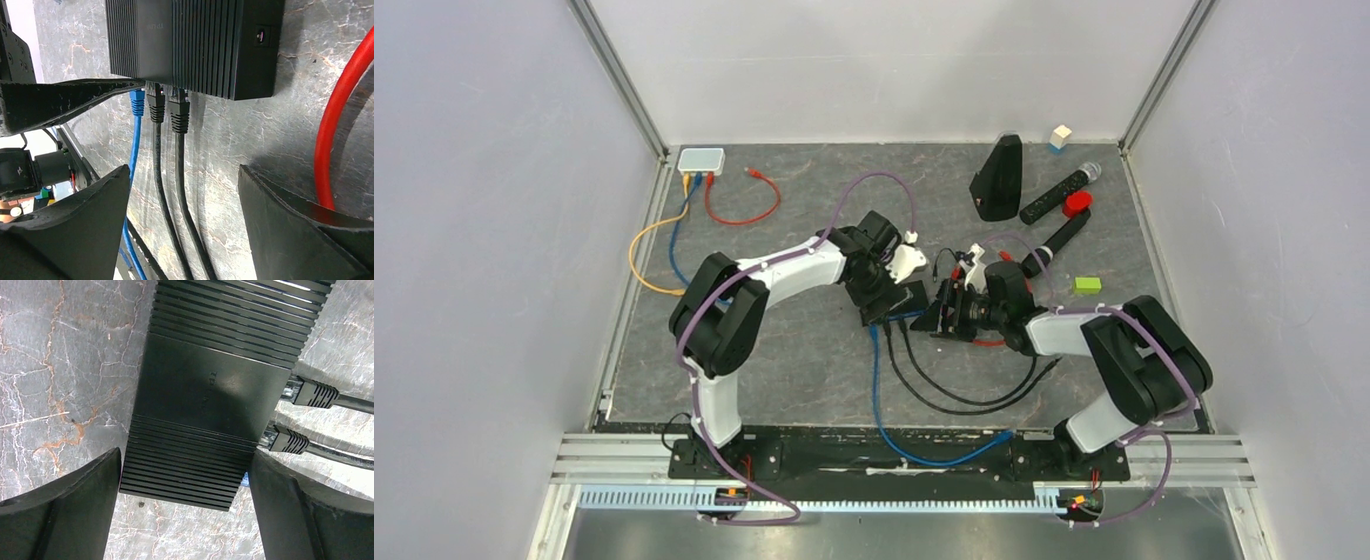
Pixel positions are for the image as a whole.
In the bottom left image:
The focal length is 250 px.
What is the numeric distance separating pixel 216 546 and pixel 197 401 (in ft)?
0.476

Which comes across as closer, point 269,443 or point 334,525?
point 334,525

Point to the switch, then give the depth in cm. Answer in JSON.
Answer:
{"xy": [204, 391], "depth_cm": 11.5}

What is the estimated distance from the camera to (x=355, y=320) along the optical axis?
0.126m

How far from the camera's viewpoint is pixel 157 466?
13.3cm

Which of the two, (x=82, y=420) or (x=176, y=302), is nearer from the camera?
(x=176, y=302)

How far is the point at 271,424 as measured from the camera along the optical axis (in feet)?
0.485

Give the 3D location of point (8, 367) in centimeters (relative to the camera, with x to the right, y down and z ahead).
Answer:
(-9.6, -2.8, 13.5)

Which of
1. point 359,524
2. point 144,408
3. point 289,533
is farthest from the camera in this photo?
point 144,408

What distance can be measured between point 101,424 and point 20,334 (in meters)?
0.061

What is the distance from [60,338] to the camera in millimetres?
128

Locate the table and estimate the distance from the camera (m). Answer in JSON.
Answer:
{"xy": [23, 367], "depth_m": 0.135}

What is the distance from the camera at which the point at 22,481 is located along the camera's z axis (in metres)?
0.172

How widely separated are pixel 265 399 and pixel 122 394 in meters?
0.077

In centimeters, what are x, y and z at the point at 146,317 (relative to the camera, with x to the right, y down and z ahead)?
(-2.0, -5.0, 12.4)

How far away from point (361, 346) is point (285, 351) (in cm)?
5.6

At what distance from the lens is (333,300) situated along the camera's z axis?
0.121m

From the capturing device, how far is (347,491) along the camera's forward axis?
7.10 inches

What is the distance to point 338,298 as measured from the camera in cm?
12.1
